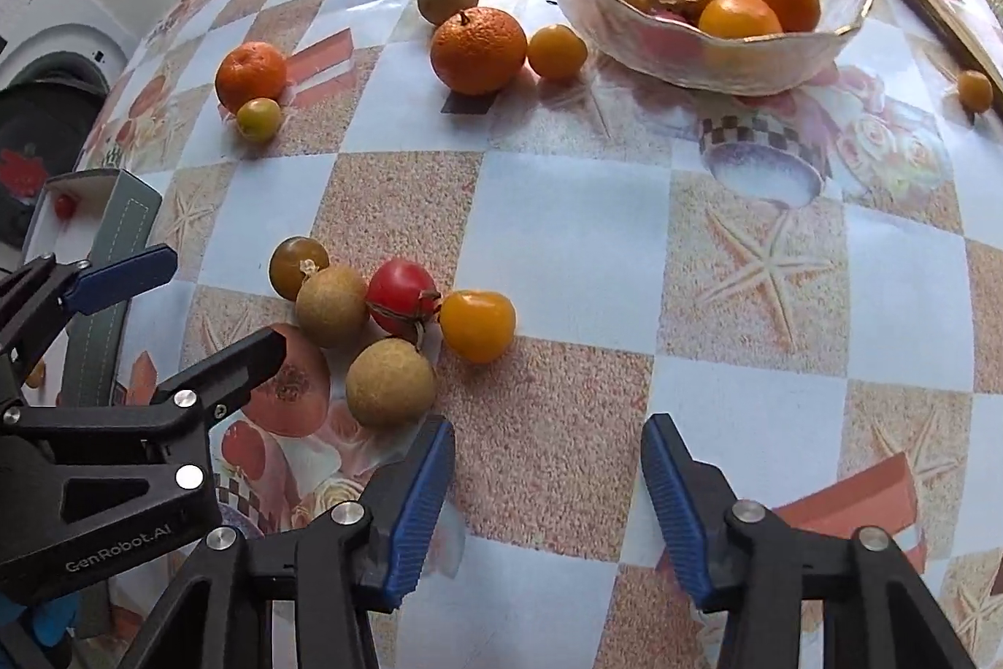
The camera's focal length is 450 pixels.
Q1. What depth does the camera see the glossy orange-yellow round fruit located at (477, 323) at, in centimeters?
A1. About 12.2cm

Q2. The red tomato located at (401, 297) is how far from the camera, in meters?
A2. About 0.126m

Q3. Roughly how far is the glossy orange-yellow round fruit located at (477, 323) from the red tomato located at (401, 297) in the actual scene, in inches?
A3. About 1.0in

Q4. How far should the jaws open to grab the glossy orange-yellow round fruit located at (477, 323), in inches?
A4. About 0.8in

